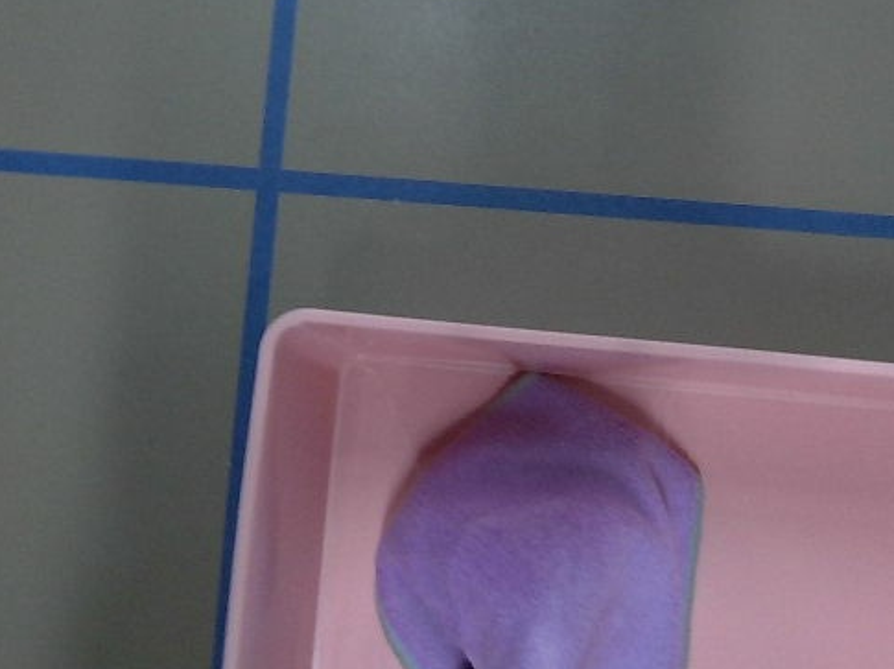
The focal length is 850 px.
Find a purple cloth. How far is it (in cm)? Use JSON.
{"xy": [541, 542], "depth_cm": 30.0}
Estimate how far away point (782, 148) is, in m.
0.380
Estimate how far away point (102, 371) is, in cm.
37.5
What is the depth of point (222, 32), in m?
0.385
